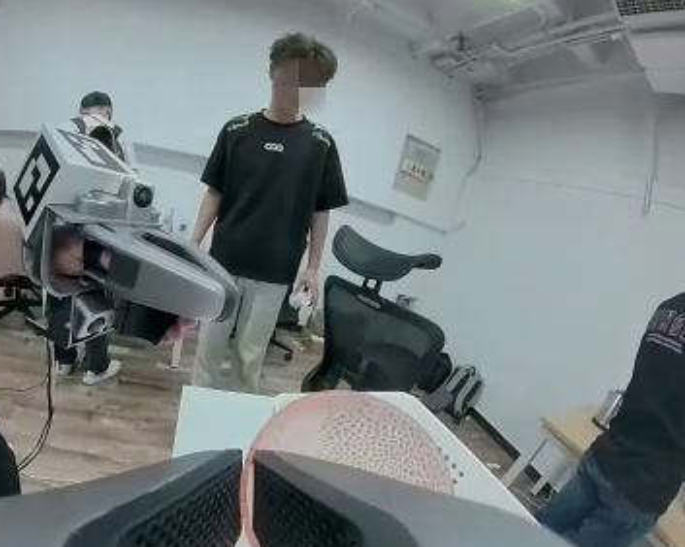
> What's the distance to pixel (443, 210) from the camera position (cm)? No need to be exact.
Looks like 329cm.
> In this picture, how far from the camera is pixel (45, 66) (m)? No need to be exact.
Looks like 1.34m.
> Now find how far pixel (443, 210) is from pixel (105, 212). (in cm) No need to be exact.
Somewhere around 343cm.
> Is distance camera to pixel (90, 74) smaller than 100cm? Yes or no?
No
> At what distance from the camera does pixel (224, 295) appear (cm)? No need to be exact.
That's 16cm.
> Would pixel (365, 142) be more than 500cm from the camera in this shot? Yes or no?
No
